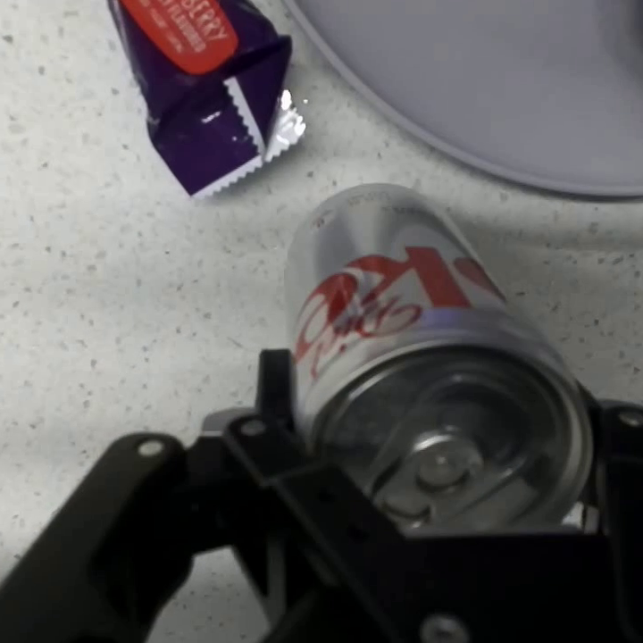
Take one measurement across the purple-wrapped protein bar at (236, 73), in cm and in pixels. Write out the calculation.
Physical span: about 4.1 cm
Opposite edges: (144, 102), (290, 57)
Apparent span = sqrt((290 - 144)^2 + (102 - 57)^2) = 153 px
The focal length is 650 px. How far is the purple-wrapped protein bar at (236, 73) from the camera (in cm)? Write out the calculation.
Depth = focal length * physical span / apparent span = 650 * 4.1 / 153 = 17.4 cm
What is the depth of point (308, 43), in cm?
19.3
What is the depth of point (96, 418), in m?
0.250
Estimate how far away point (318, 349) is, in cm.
14.0
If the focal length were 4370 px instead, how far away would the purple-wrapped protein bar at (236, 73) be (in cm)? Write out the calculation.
Depth = focal length * physical span / apparent span = 4370 * 4.1 / 153 = 117.1 cm
